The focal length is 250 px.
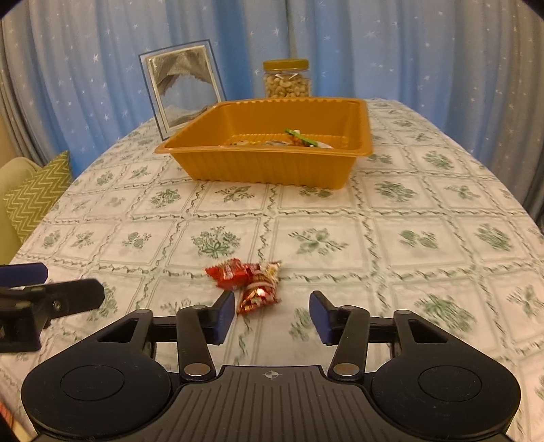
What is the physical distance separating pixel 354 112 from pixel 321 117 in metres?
0.058

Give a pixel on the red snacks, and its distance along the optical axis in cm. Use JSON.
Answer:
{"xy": [250, 282], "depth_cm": 19.2}

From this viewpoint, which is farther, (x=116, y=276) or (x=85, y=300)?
(x=116, y=276)

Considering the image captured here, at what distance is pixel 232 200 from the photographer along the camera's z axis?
0.304m

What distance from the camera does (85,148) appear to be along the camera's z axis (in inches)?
36.32

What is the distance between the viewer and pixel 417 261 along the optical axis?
19.8 cm

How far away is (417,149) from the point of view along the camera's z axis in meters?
0.354

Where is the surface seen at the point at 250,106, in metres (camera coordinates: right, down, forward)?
(-0.039, -0.234, 0.421)

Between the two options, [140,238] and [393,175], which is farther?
[393,175]

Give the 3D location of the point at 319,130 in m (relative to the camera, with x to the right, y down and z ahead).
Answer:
(0.082, -0.181, 0.407)

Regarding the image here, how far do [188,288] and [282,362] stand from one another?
10.4 cm

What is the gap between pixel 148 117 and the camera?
0.816 metres

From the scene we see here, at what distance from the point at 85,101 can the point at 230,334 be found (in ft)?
3.897

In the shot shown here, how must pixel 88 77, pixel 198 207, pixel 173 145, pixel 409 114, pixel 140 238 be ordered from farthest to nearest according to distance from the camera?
pixel 88 77
pixel 409 114
pixel 173 145
pixel 198 207
pixel 140 238

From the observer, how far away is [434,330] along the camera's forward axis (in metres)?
0.068

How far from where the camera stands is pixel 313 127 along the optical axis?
16.10 inches

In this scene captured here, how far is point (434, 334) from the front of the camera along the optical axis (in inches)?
2.65

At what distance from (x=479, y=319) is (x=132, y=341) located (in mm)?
223
